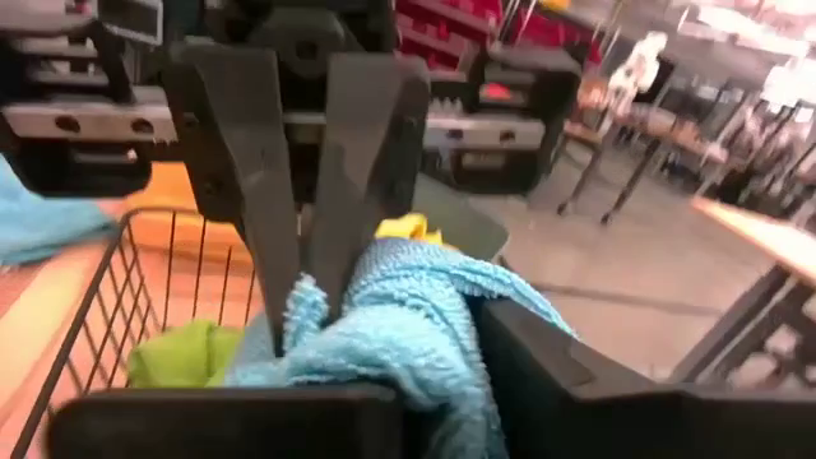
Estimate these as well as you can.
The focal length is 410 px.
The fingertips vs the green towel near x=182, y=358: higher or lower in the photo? Higher
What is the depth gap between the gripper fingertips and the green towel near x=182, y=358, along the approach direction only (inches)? 5.9 in
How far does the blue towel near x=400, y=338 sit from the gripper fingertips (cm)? 3.7 cm
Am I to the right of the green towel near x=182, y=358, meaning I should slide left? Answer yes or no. Yes
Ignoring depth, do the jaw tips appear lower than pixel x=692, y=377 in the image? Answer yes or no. No
